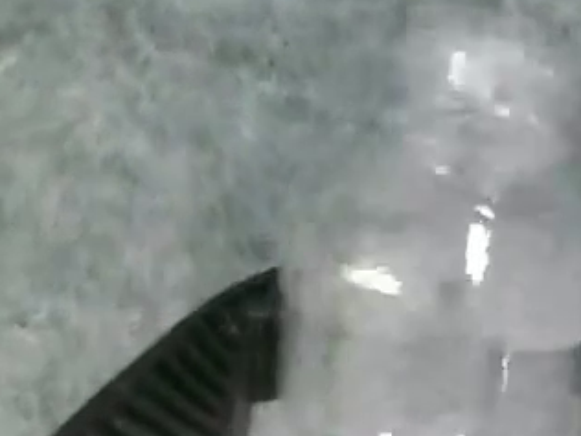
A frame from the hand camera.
the spot at 210,148 z-depth (meters) = 0.125
the spot at 10,230 z-depth (meters) = 0.134
the spot at 54,365 z-depth (meters) = 0.145
the spot at 506,76 z-depth (meters) = 0.111
the spot at 530,153 z-depth (meters) = 0.111
the spot at 10,256 z-depth (meters) = 0.137
depth of the spot at 374,114 (meters) = 0.118
3D dist the spot at 374,114 to the spot at 506,76 (meters) = 0.020
